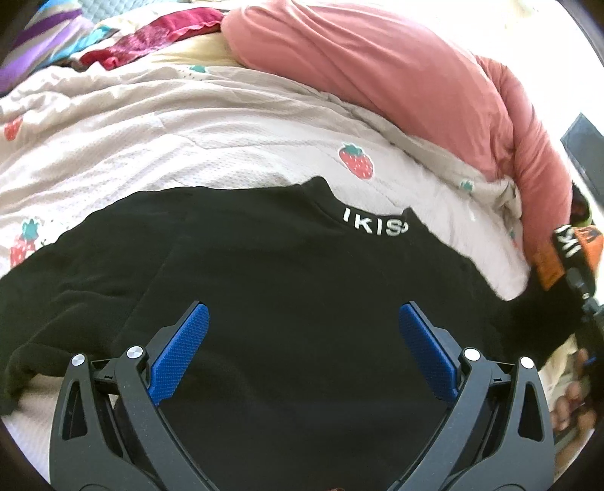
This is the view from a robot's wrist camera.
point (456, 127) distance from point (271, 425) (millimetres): 519
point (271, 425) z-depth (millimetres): 116
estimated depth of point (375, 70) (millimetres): 306
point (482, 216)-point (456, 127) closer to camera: point (456, 127)
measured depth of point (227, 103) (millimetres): 272
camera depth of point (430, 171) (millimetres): 387
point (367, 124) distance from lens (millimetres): 384
